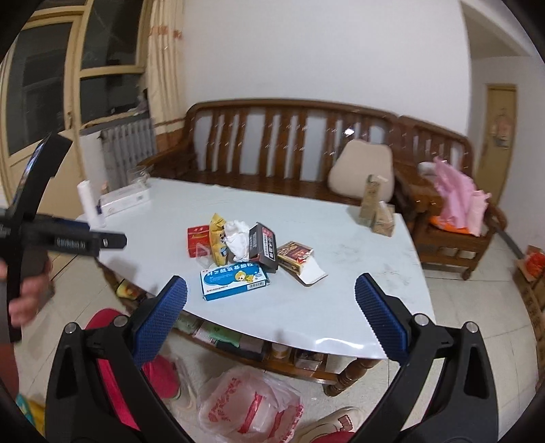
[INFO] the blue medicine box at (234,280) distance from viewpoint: 344 mm.
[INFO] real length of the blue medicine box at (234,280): 113 mm.
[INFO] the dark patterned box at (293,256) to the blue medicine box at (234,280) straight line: 117 mm.
